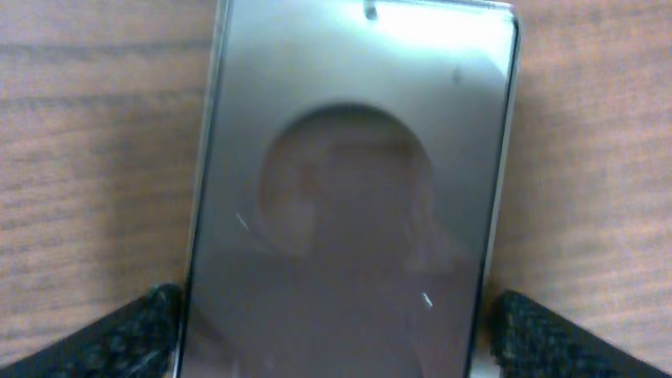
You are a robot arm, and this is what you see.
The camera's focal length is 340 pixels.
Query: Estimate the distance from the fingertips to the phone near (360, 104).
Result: 56 mm.
